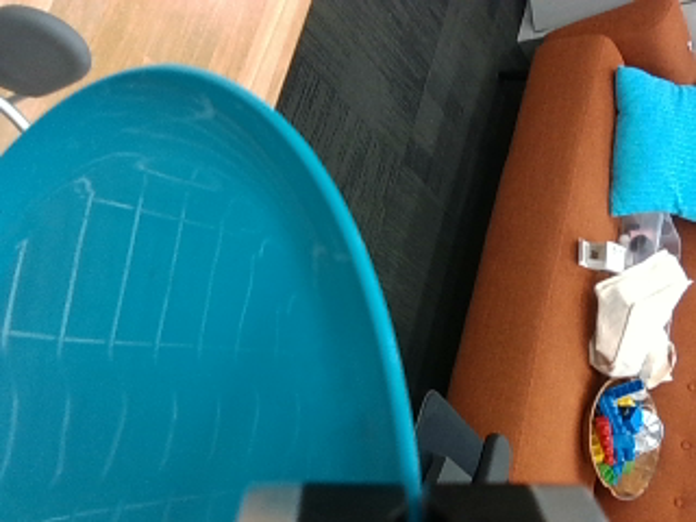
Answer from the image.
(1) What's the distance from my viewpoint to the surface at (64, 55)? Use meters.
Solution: 0.25m
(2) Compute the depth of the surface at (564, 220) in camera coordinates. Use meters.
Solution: 1.83m
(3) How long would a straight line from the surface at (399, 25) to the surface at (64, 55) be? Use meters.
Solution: 1.76m
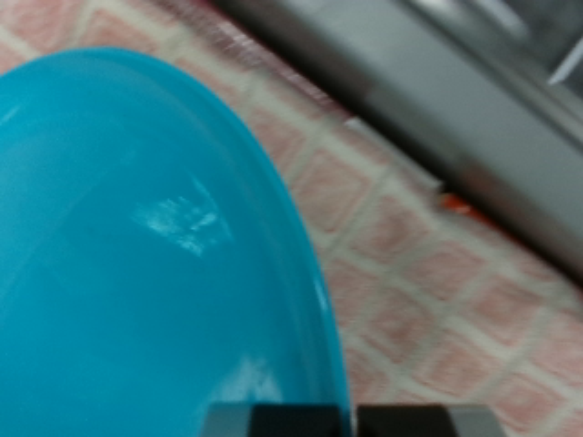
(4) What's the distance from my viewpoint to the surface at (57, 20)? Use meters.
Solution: 0.14m
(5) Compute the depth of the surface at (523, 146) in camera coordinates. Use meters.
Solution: 0.14m
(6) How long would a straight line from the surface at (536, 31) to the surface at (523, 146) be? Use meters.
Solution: 0.09m
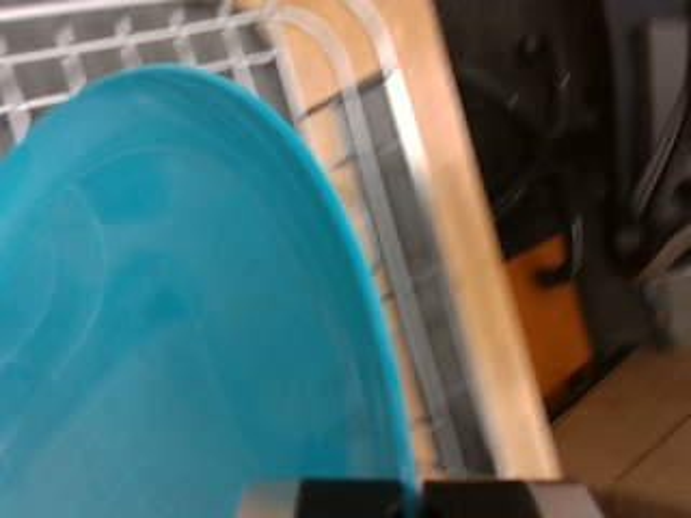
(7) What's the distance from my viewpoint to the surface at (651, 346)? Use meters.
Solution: 1.98m
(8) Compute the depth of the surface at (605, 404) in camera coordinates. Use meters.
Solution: 1.75m
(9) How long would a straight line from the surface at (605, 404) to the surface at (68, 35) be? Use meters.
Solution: 1.69m
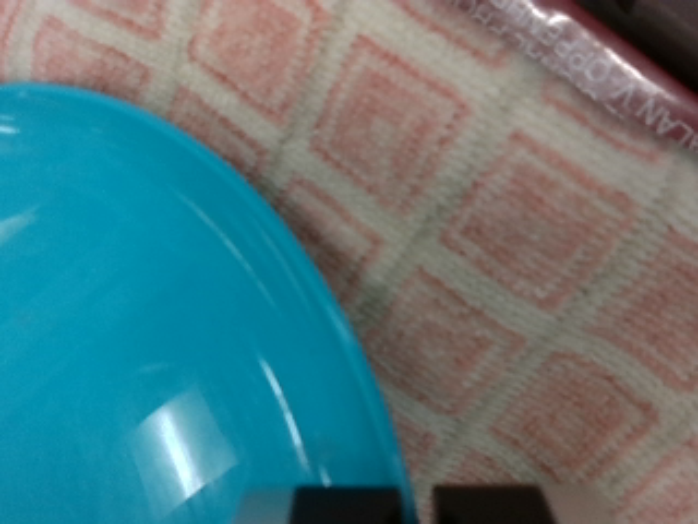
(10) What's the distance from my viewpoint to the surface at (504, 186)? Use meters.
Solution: 0.09m
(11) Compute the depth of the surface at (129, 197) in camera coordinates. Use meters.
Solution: 0.10m
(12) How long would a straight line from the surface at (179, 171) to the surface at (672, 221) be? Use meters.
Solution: 0.07m
